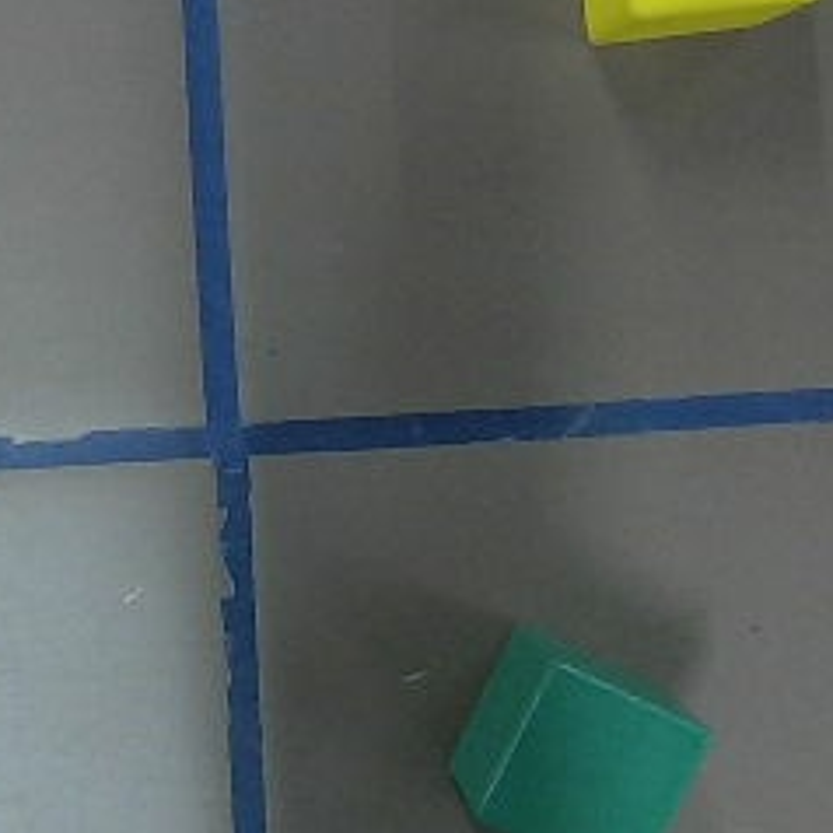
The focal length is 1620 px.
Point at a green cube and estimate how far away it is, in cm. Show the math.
Location: (575, 761)
Edge pixels: (478, 711), (678, 811)
Apparent size = √((678 − 478)² + (811 − 711)²) = 224 px
Real size ≈ 6.0 cm
Distance = focal length × real size / apparent size = 1620 × 6.0 / 224 = 43.4 cm
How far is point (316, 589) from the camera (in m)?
0.482
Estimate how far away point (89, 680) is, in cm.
48.5
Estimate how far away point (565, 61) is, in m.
0.464
